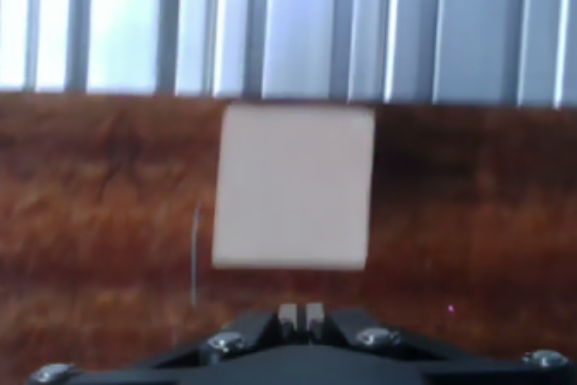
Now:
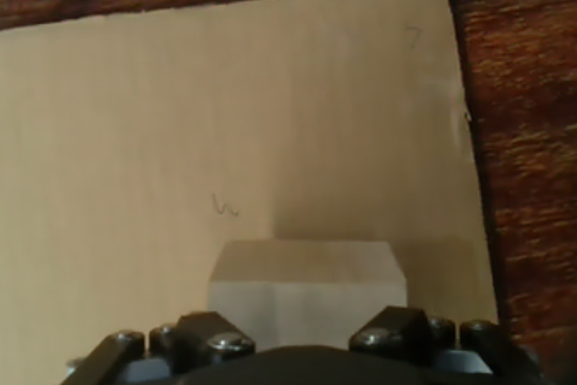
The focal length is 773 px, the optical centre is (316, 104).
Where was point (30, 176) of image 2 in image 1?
out of view
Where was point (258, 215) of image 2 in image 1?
out of view
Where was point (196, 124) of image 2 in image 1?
out of view
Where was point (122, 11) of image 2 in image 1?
out of view
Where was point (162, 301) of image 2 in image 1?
out of view
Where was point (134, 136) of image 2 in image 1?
out of view
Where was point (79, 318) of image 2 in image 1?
out of view
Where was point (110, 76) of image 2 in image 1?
out of view
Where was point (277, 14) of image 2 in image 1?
out of view
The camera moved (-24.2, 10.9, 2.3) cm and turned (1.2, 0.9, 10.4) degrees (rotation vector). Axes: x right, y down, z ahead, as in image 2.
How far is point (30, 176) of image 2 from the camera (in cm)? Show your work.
In image 1: out of view, so can't triangulate
Depth by eye ≈ 30.5 cm
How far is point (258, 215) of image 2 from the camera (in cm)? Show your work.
In image 1: out of view, so can't triangulate
Depth by eye ≈ 31.0 cm
